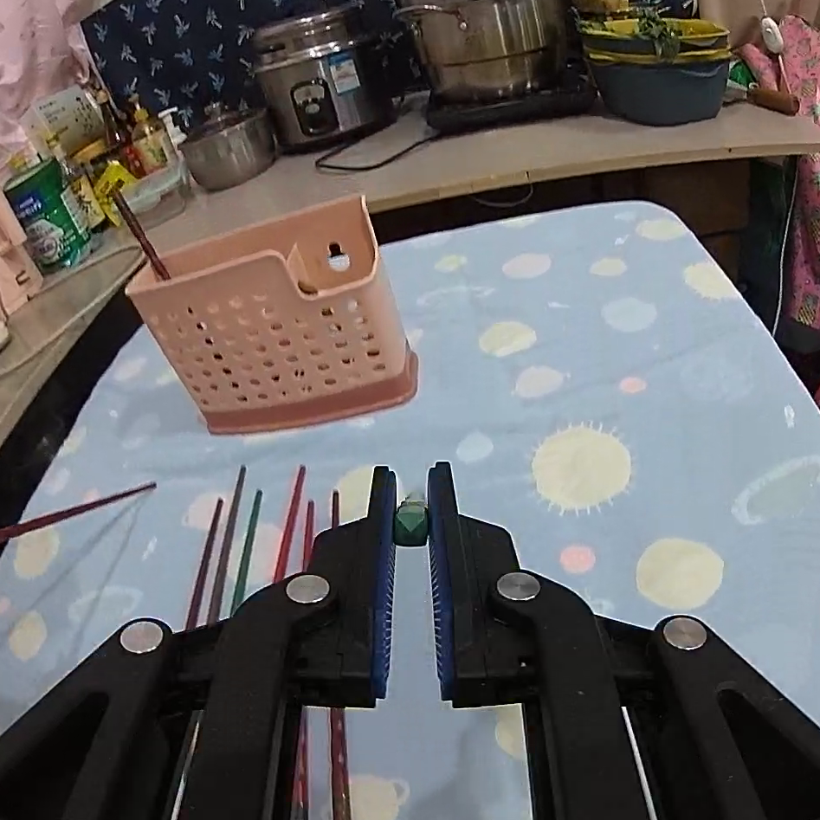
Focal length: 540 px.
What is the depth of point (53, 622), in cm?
30.3
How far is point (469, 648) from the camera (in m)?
0.066
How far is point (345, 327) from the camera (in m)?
0.365
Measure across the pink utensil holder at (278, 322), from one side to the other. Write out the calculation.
True span ≈ 15.9 cm
Opposite edges: (241, 228), (302, 425)
Span in pixels = √((302 - 241)² + (425 - 228)²) = 206 px
